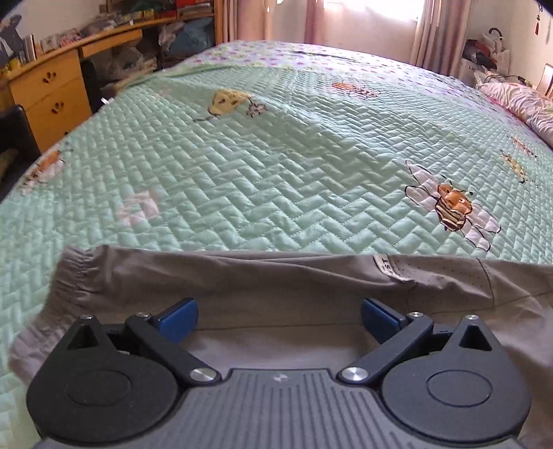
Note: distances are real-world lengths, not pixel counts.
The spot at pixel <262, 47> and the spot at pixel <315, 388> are 50.5 inches apart.
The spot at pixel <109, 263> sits 6.0 inches from the camera.
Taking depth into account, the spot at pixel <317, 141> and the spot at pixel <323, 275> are 8.0 inches apart.
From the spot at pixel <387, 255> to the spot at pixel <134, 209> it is 9.0 inches.
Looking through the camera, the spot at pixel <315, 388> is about 2.2 inches away.
